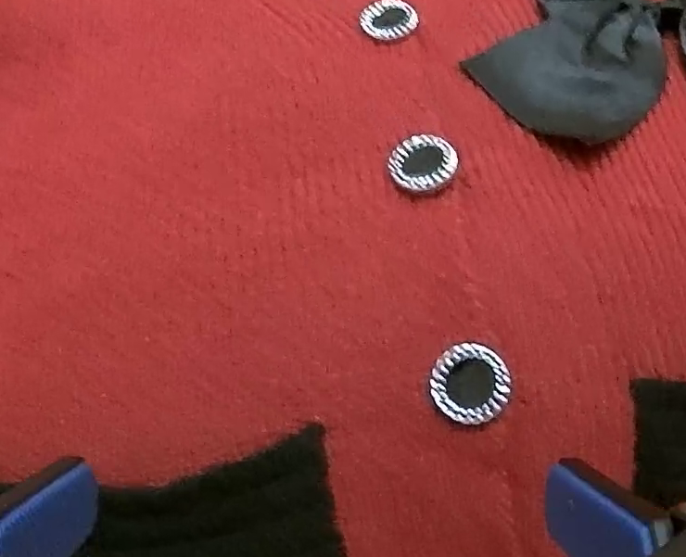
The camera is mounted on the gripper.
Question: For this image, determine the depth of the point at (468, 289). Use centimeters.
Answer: 19.7 centimeters.

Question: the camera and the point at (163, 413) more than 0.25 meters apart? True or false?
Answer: False.

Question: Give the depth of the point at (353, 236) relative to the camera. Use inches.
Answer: 8.1 inches.

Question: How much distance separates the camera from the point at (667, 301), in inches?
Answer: 7.8 inches.

